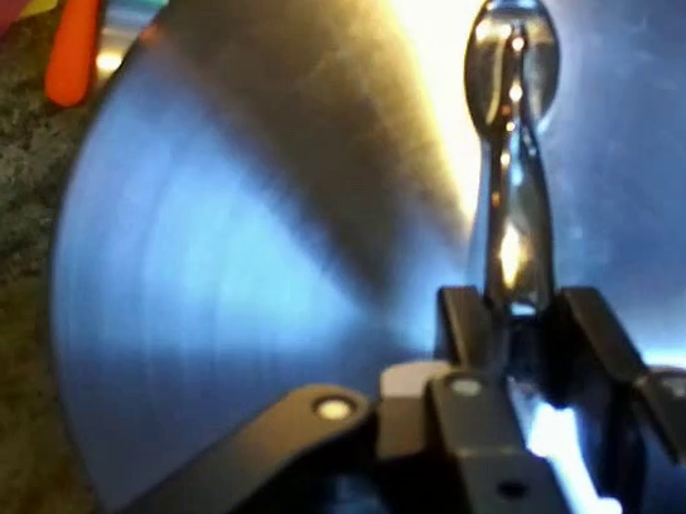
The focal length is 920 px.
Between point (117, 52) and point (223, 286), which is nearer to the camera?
point (223, 286)

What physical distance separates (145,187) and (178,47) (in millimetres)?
28

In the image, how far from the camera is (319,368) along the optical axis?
184 mm

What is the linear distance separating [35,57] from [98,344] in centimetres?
35.9

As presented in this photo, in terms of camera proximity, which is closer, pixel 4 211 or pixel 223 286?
pixel 223 286

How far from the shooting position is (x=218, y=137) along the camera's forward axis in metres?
0.178

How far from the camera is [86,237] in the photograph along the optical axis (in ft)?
0.602

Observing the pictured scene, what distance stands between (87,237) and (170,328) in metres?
0.024

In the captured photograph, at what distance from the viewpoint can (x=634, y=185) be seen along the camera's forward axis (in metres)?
0.181

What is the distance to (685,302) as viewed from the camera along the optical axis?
18.7 centimetres

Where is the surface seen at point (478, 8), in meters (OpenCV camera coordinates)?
(0.025, -0.047, 0.173)

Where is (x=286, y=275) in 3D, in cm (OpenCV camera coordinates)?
(-1.1, 0.4, 18.1)

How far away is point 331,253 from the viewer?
181mm

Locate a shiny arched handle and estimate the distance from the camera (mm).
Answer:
(517, 212), 166 mm

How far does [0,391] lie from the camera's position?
0.555 metres

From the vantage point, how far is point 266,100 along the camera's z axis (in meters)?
0.176

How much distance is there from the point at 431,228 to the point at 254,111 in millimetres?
41

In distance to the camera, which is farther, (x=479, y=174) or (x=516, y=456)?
(x=479, y=174)
